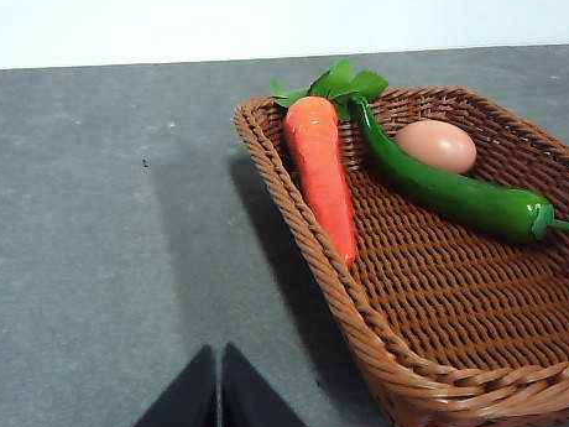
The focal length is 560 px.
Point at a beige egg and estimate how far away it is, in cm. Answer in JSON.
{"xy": [436, 144], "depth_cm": 40.6}
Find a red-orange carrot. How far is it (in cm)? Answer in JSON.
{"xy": [325, 175], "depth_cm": 35.5}
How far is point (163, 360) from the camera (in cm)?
29.0
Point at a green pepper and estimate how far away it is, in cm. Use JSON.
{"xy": [445, 189], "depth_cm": 36.8}
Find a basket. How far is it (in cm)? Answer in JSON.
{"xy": [459, 323], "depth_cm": 29.6}
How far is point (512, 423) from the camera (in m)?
0.230
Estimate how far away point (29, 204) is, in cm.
42.3
